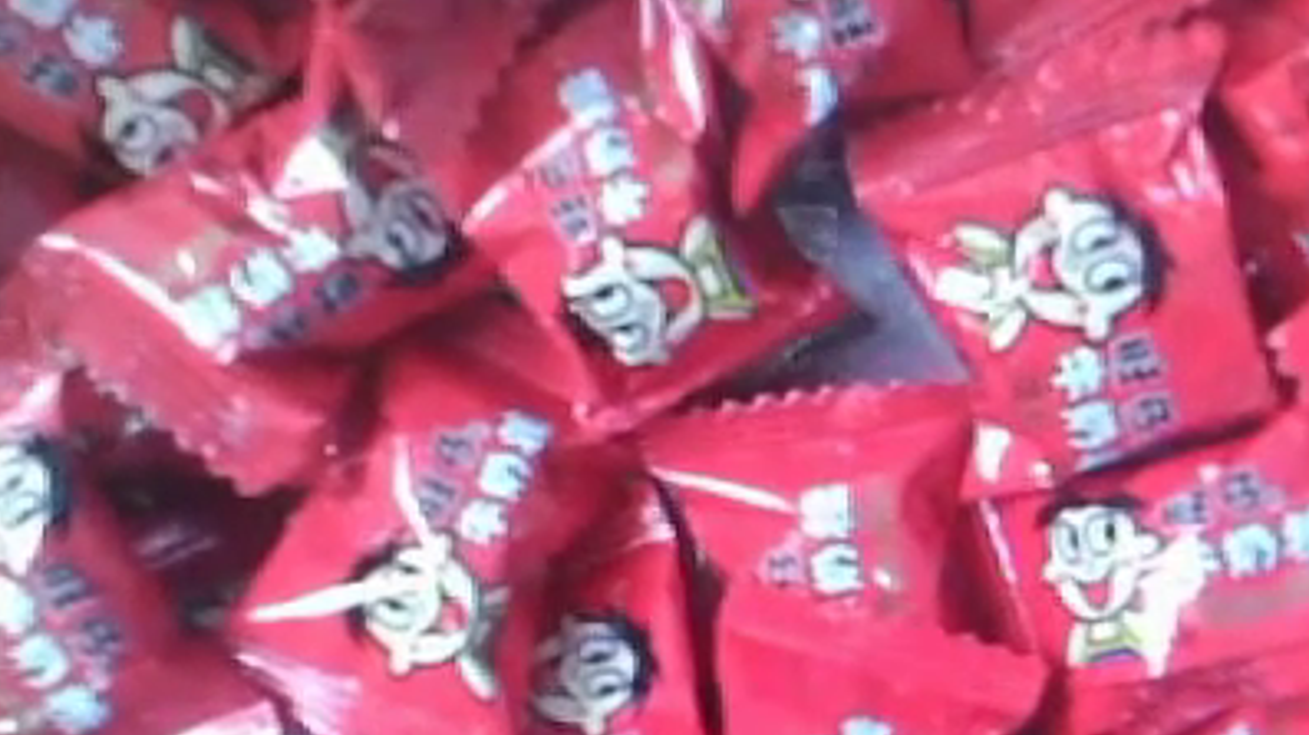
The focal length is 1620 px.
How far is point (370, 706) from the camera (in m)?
0.145
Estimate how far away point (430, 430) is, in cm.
13.9
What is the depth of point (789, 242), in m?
0.141
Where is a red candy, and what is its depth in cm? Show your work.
Pixel: (1050, 205)
Edges: (1022, 69), (1144, 449)
Span in the image = √((1144 - 1022)² + (449 - 69)²) = 399 px
Actual span ≈ 3.2 cm
Depth = focal length × actual span / span in the image = 1620 × 3.2 / 399 = 13.0 cm
